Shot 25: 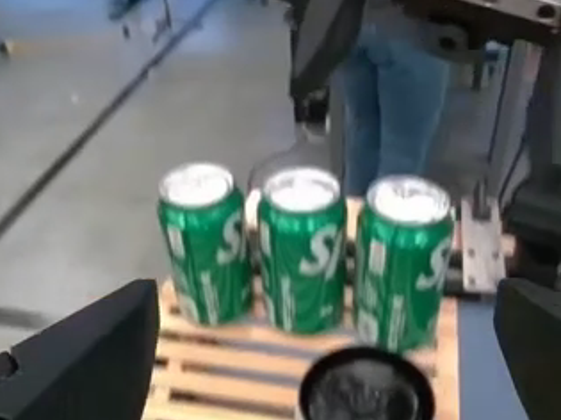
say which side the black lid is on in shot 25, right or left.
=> Right.
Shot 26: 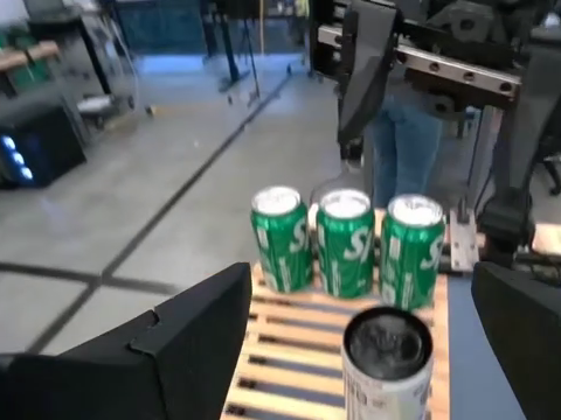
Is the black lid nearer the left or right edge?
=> Right.
